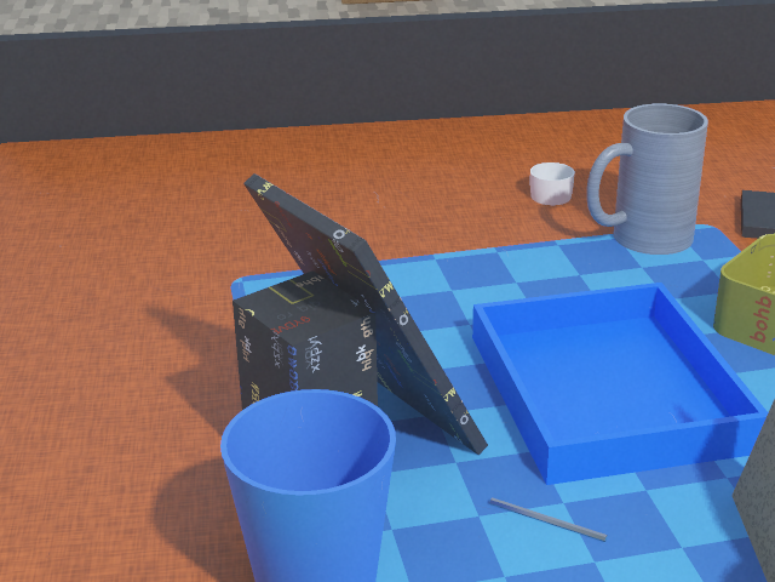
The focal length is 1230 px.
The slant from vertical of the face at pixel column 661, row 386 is 90°.
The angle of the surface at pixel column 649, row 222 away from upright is 0°.
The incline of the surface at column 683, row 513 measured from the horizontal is 0°.
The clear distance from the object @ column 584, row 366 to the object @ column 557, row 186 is 19.7cm.
